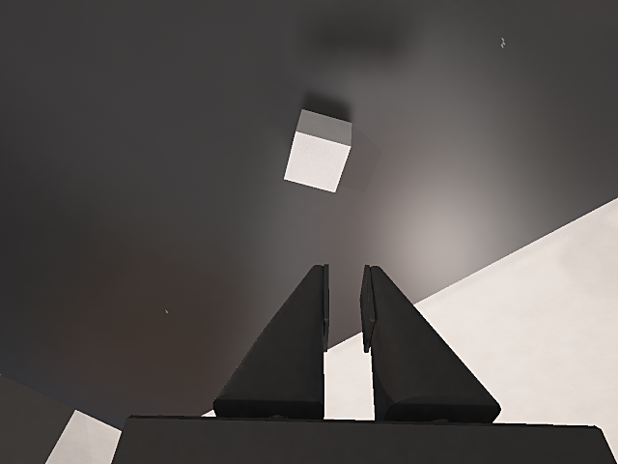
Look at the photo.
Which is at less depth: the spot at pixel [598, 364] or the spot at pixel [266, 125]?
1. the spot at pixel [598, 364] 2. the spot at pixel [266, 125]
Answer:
2
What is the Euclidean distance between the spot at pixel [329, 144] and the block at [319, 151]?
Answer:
7 millimetres
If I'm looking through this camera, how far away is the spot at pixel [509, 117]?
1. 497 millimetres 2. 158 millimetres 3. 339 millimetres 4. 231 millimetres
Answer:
4
